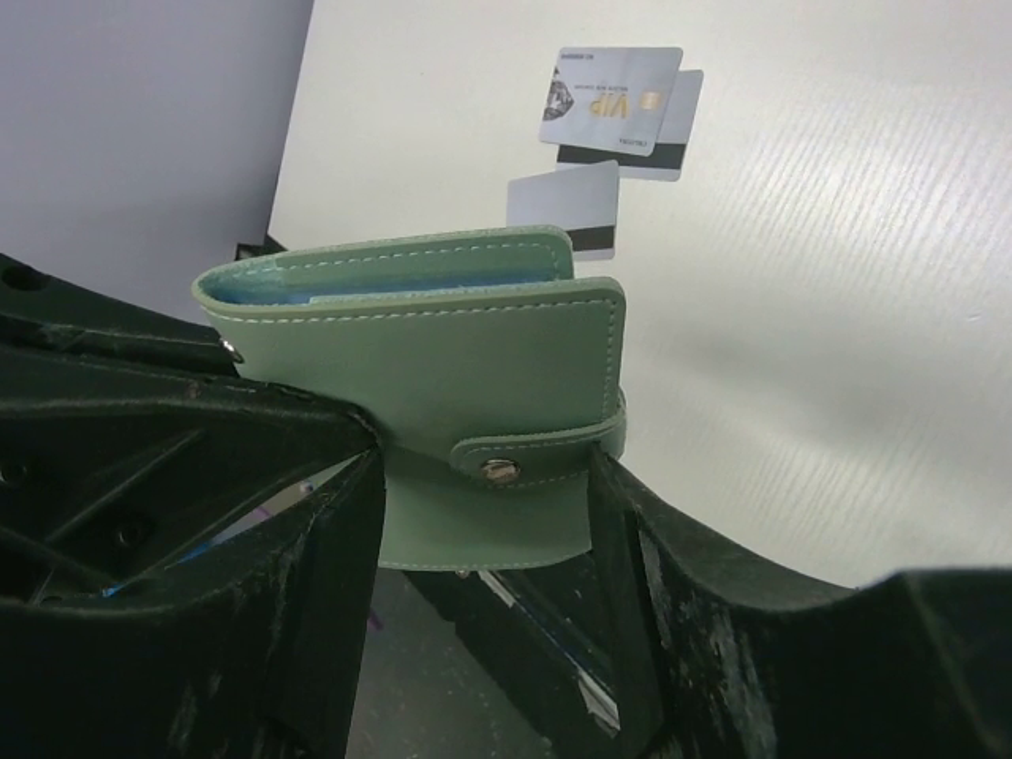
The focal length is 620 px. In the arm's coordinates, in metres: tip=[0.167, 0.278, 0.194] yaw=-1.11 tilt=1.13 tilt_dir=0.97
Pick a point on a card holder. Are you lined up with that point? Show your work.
Card holder: at (479, 356)
Spot straight below the gripper: (484, 464)
Error right in the picture ≈ 0.021 m
Error up in the picture ≈ 0.023 m
Picture right, in the arm's axes = (cos(yaw), sin(yaw)) = (cos(-1.11), sin(-1.11)) = (0.445, -0.896)
Picture up, in the arm's axes = (-sin(yaw), cos(yaw)) = (0.896, 0.445)
Move = error right × picture right + error up × picture up = 0.021 × (0.445, -0.896) + 0.023 × (0.896, 0.445) = (0.030, -0.009) m
Goal = tip + move = (0.167, 0.278) + (0.030, -0.009) = (0.197, 0.269) m
Length of the move = √(0.030² + (-0.009)²) = 0.031 m
Lined up (within 0.02 m)? 0.031 ≥ 0.02, so no
